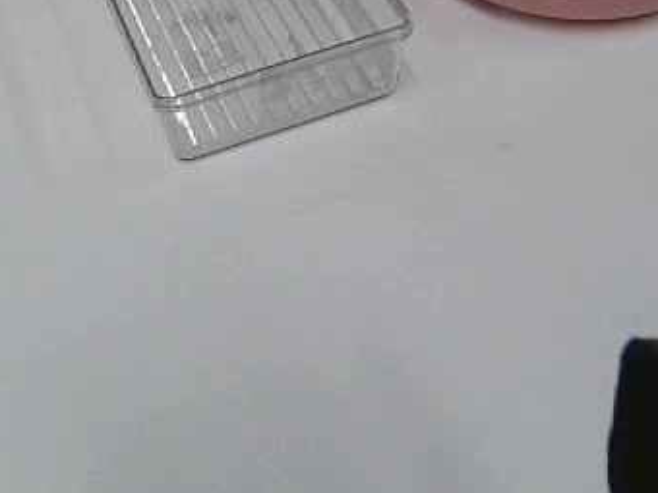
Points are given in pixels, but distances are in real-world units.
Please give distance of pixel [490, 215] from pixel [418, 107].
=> ~7.6 centimeters
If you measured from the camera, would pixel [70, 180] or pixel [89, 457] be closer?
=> Pixel [89, 457]
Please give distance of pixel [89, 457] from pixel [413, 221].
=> ~17.7 centimeters
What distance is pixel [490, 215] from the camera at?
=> ~45.1 centimeters
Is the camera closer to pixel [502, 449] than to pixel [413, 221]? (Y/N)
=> Y
